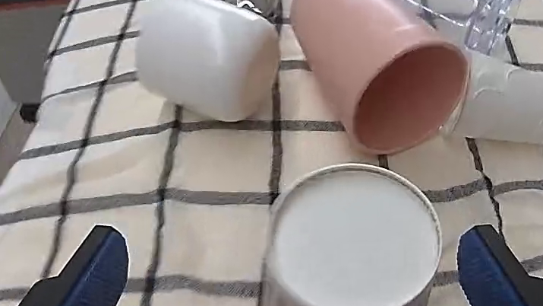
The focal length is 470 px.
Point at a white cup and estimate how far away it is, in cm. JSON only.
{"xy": [211, 57], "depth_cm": 24.1}
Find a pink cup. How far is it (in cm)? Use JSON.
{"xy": [358, 36], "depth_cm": 23.3}
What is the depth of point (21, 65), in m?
0.649
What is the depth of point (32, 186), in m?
0.246
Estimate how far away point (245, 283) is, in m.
0.208
